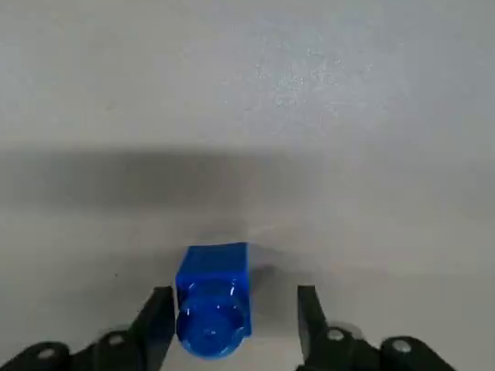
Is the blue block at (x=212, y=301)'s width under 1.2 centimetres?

no

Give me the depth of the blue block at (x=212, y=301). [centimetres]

approximately 13.2 centimetres

